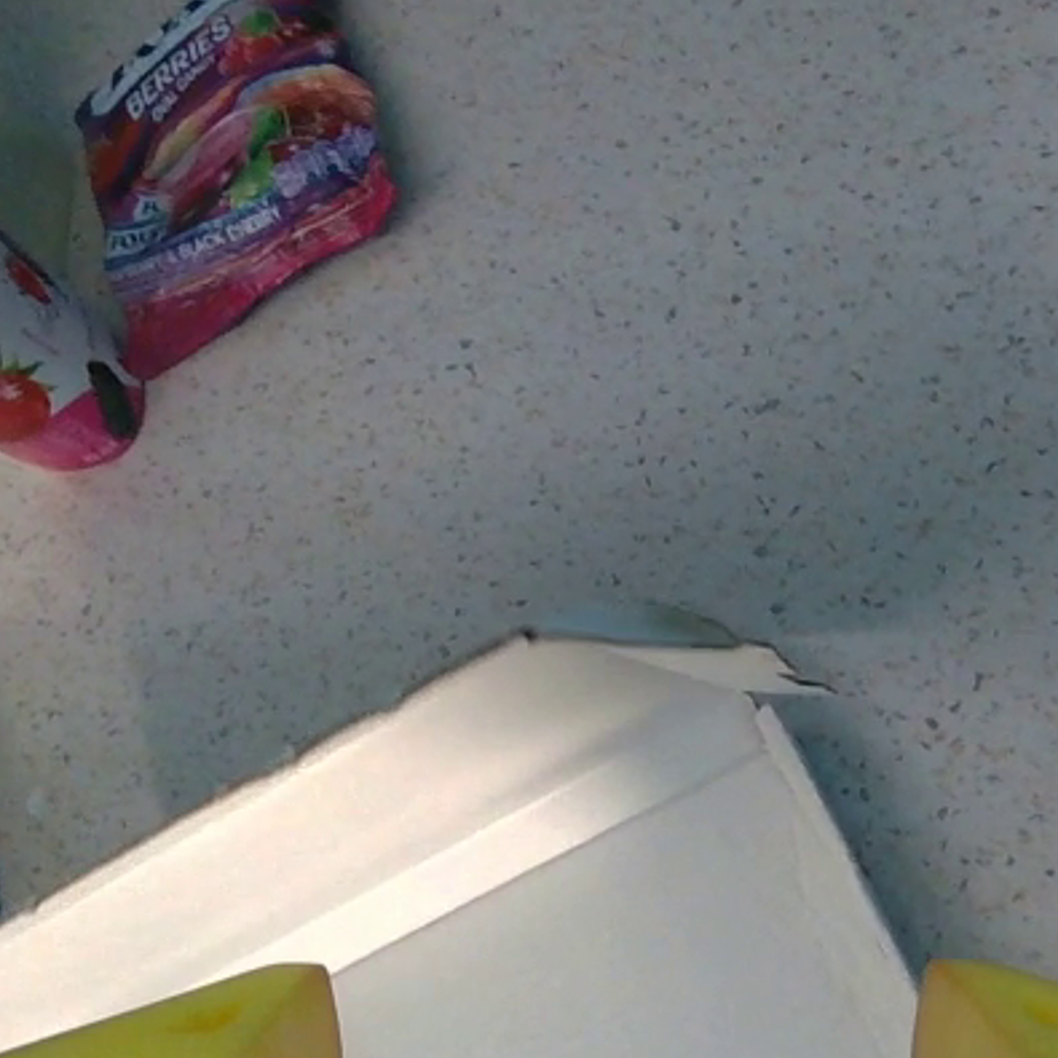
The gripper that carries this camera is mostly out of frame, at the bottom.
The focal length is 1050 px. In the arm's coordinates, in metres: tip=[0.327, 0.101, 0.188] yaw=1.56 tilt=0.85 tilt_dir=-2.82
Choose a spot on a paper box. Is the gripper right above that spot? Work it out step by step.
Paper box: pixel (606, 1019)
Going straight down, the gripper lands at: (882, 997)
Offset right in the picture ≈ -0.070 m
Offset up in the picture ≈ -0.005 m
Picture right, in the arm's axes = (cos(yaw), sin(yaw)) = (cos(1.56), sin(1.56)) = (0.011, 1.000)
Picture up, in the arm's axes = (-sin(yaw), cos(yaw)) = (-1.000, 0.011)
Move = offset right · picture right + offset up · picture up = -0.070 · (0.011, 1.000) + (-0.005) · (-1.000, 0.011) = (0.004, -0.070) m
New position = tip + move = (0.327, 0.101) + (0.004, -0.070) = (0.331, 0.031) m
Length of the move = √(0.004² + (-0.070)²) = 0.070 m
Lined up (within 0.02 m)? 0.070 ≥ 0.02, so no
